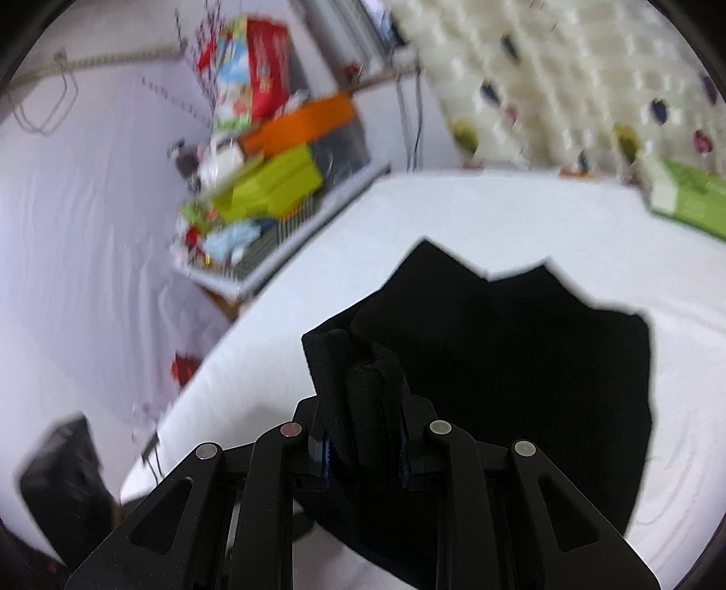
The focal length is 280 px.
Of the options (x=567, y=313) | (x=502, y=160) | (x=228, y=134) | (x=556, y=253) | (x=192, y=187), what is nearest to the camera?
(x=567, y=313)

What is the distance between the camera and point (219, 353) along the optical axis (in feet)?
1.031

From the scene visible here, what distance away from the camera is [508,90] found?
0.311 metres

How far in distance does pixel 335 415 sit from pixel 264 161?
63.9 centimetres

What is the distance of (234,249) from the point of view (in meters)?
0.472

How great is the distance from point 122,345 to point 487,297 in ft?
3.830

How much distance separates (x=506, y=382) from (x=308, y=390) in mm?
155

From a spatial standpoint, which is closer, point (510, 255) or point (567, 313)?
point (567, 313)

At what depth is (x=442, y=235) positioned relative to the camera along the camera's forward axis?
0.303 meters

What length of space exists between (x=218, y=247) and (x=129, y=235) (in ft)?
2.138

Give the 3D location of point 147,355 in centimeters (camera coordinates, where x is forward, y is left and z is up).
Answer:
(85.9, 84.2, -20.0)

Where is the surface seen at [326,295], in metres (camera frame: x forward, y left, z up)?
(0.307, 0.037, 0.010)

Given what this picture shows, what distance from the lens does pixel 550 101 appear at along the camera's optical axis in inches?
10.19

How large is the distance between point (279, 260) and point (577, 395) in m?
0.473

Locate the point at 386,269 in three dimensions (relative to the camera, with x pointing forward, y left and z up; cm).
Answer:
(29.9, -2.8, 3.8)

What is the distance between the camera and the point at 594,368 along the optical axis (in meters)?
0.126

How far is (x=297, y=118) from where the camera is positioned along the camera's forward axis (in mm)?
472

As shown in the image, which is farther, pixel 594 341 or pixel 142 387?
pixel 142 387

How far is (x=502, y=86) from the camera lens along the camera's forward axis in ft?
1.001

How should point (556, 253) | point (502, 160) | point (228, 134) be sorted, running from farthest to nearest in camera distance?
point (228, 134) > point (502, 160) > point (556, 253)

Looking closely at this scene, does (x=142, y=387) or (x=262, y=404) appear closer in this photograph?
(x=262, y=404)

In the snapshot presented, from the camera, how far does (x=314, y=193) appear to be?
1.854 feet

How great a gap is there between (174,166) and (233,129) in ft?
1.695
